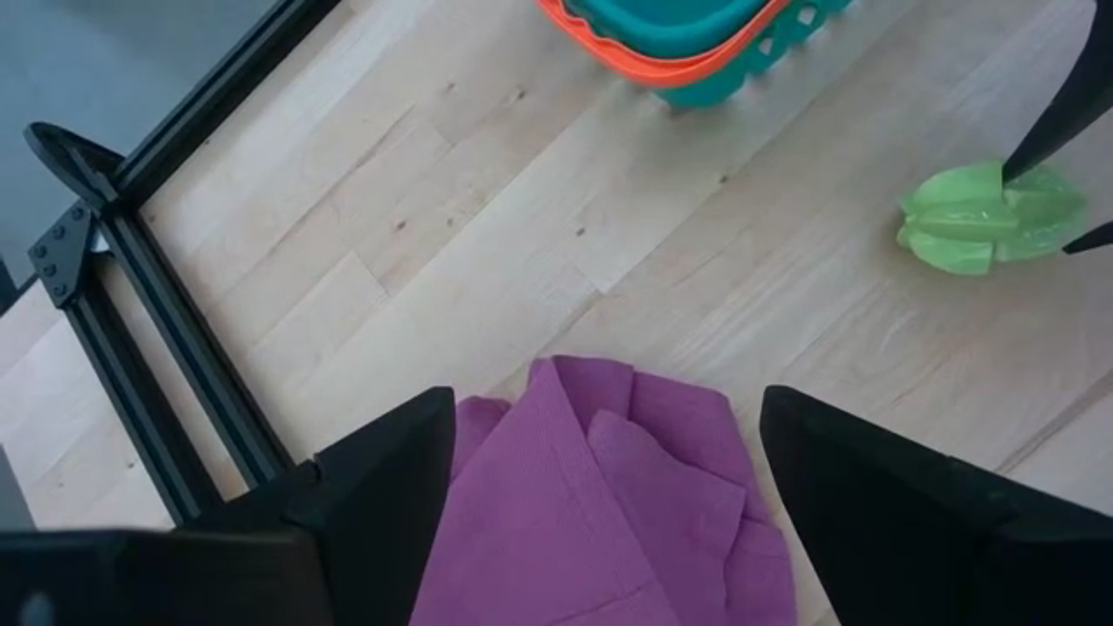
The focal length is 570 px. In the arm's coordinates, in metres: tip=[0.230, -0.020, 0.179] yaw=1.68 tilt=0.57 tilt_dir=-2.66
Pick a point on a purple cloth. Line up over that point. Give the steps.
Purple cloth: pixel (592, 487)
Going straight down, the gripper lands at: (664, 418)
Offset right in the image: about -0.027 m
Offset up in the image: about -0.028 m
Image right, in the arm's axes = (cos(yaw), sin(yaw)) = (cos(1.68), sin(1.68)) = (-0.109, 0.994)
Image up, in the arm's axes = (-sin(yaw), cos(yaw)) = (-0.994, -0.109)
Move = offset right * image right + offset up * image up = -0.027 * (-0.109, 0.994) + (-0.028) * (-0.994, -0.109) = (0.031, -0.024) m
Goal = tip + move = (0.230, -0.020) + (0.031, -0.024) = (0.261, -0.044) m
Length of the move = sqrt(0.031^2 + (-0.024)^2) = 0.039 m
Already lined up (within 0.02 m)? 0.039 >= 0.02, so no
